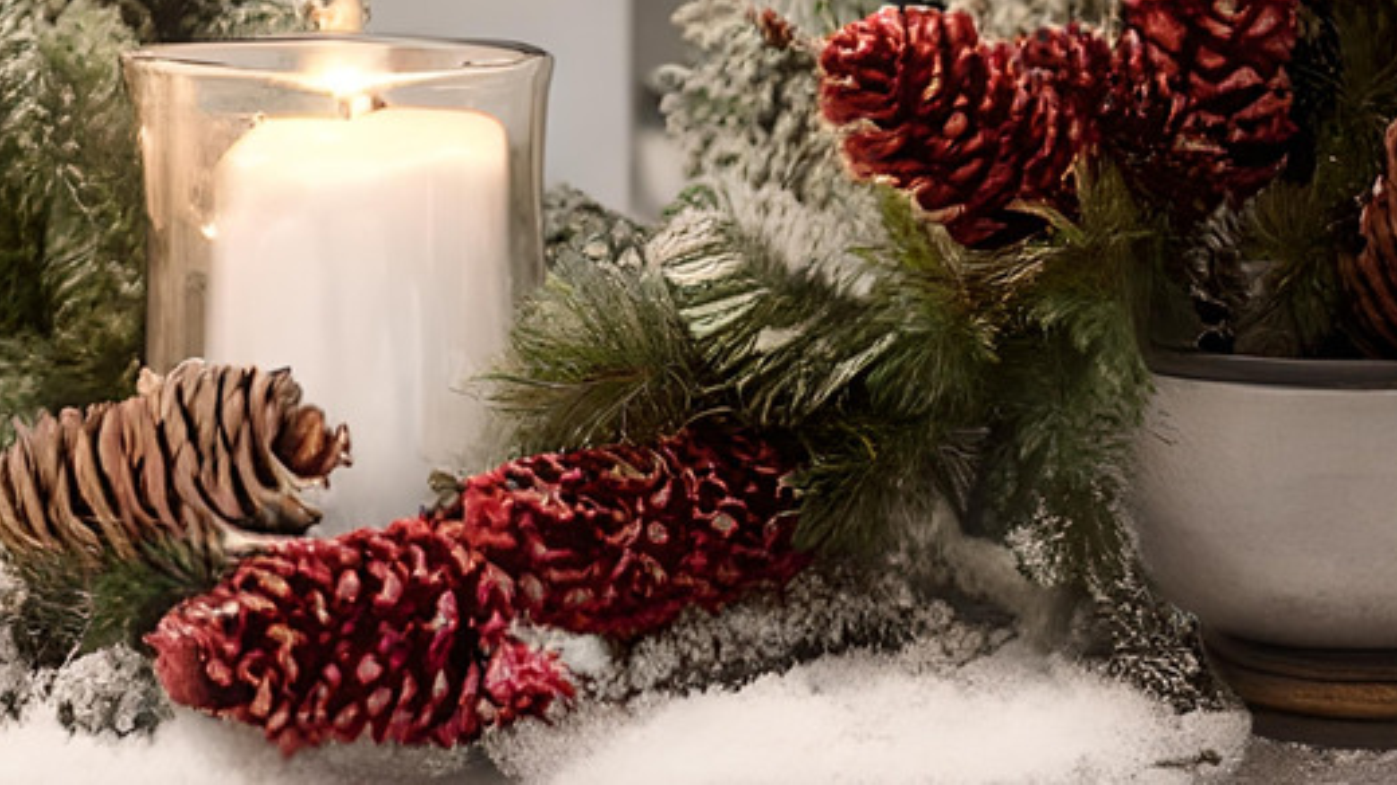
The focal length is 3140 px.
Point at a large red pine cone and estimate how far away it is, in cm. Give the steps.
Location: (361, 643)
Edge pixels: (146, 638), (560, 665)
Span in the image = sqrt((560 - 146)^2 + (665 - 638)^2) = 415 px
Real span: about 9.5 cm
Depth = focal length * real span / span in the image = 3140 * 9.5 / 415 = 71.9 cm
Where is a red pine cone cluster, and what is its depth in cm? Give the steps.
Location: (474, 584)
Edge pixels: (167, 692), (785, 493)
Span in the image = sqrt((785 - 167)^2 + (692 - 493)^2) = 649 px
Real span: about 15.2 cm
Depth = focal length * real span / span in the image = 3140 * 15.2 / 649 = 73.5 cm
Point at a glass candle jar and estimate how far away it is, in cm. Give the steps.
Location: (345, 235)
Edge pixels: (264, 41), (447, 466)
Span in the image = sqrt((447 - 264)^2 + (466 - 41)^2) = 463 px
Real span: about 12.1 cm
Depth = focal length * real span / span in the image = 3140 * 12.1 / 463 = 82.1 cm
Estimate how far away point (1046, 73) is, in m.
0.778
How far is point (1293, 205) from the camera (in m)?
0.785
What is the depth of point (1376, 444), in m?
0.753
